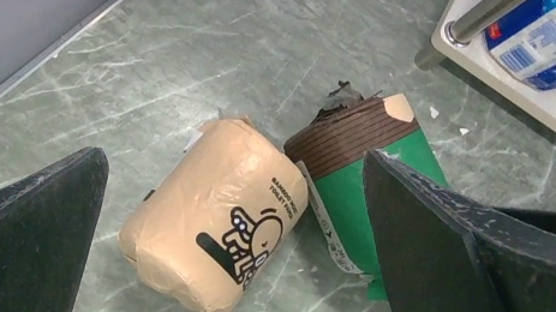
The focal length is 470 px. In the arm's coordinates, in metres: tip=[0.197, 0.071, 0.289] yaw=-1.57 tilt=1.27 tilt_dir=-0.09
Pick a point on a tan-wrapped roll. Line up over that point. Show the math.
Tan-wrapped roll: pixel (201, 237)
Spot straight below the gripper: (184, 228)
Error right in the picture ~ 0.012 m
Error up in the picture ~ -0.005 m
Picture right, in the arm's axes = (cos(yaw), sin(yaw)) = (cos(-1.57), sin(-1.57)) = (0.001, -1.000)
Picture up, in the arm's axes = (-sin(yaw), cos(yaw)) = (1.000, 0.001)
Move = error right * picture right + error up * picture up = 0.012 * (0.001, -1.000) + (-0.005) * (1.000, 0.001) = (-0.005, -0.012) m
Goal = tip + move = (0.197, 0.071) + (-0.005, -0.012) = (0.192, 0.059) m
Length of the move = sqrt((-0.005)**2 + (-0.012)**2) = 0.013 m
Lined up before moving (within 0.02 m)? 0.013 < 0.02, so yes
